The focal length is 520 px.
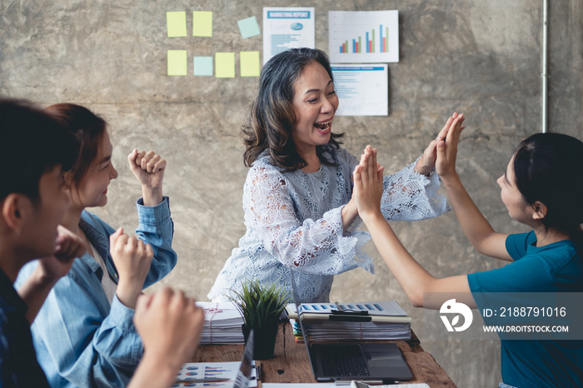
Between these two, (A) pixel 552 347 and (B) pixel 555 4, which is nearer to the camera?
(A) pixel 552 347

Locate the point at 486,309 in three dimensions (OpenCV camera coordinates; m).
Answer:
(0.57, 0.33, 1.51)

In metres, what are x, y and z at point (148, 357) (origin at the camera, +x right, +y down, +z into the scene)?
(-0.21, 0.24, 0.78)

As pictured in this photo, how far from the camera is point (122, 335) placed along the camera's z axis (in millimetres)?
1137

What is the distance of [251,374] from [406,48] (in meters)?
2.52

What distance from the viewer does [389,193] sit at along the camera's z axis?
1.87 m

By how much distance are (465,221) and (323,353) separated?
82 centimetres

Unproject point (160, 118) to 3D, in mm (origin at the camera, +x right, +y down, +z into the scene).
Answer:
(-833, -479, 3314)

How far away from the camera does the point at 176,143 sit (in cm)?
333

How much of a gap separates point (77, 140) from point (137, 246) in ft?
1.30

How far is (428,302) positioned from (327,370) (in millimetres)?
368

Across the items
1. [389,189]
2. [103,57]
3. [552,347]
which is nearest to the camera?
[552,347]

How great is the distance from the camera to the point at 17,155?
827mm

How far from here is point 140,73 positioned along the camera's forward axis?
3.29 metres

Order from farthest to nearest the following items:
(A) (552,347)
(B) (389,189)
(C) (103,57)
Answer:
(C) (103,57) → (B) (389,189) → (A) (552,347)

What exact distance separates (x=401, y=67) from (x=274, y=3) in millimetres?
902

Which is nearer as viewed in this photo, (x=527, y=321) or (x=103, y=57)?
(x=527, y=321)

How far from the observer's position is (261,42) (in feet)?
10.7

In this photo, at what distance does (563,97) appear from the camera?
3.43 meters

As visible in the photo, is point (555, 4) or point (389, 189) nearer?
point (389, 189)

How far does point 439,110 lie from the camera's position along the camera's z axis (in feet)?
11.1

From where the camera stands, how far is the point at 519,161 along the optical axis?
1.55 metres

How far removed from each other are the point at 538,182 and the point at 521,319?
15.8 inches
